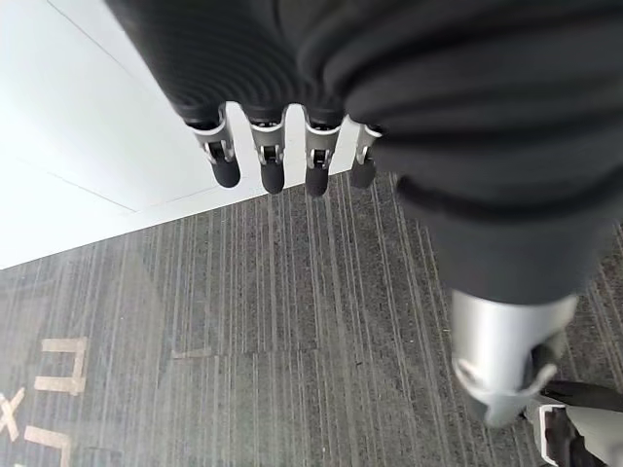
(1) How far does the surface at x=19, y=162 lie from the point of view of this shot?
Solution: 0.668 metres
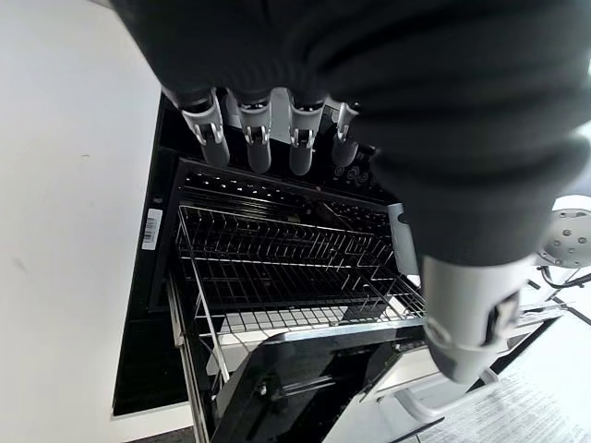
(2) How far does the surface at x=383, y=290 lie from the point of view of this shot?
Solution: 0.636 metres
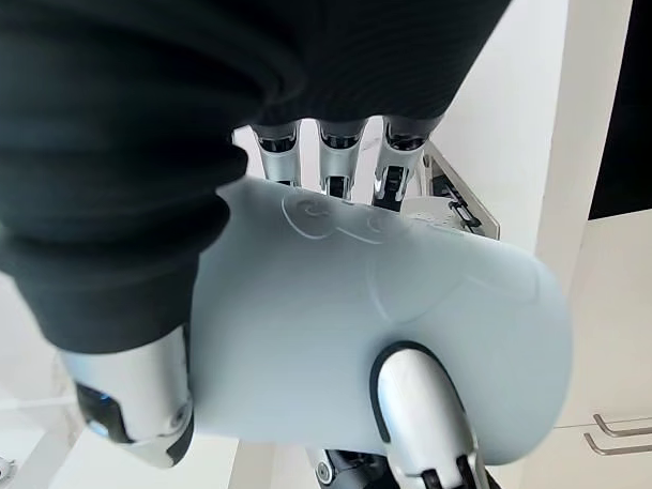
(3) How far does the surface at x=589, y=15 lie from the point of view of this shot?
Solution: 0.235 metres
